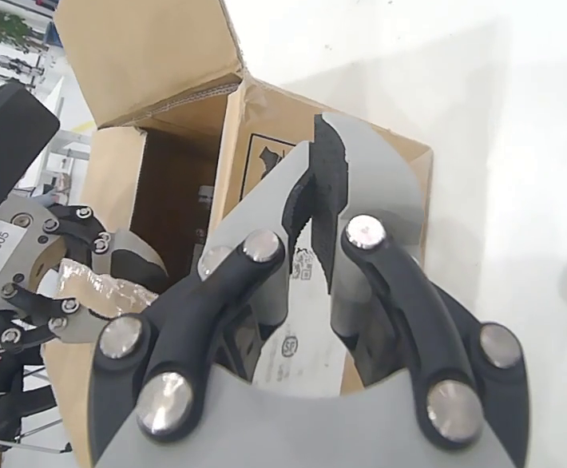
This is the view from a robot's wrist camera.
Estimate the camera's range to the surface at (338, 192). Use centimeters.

10.1

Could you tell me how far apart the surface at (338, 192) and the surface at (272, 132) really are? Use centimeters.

9.0

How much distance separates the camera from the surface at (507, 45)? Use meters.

0.216

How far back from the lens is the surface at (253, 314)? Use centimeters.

8.6

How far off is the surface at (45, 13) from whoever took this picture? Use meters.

4.921

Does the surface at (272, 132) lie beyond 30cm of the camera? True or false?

false

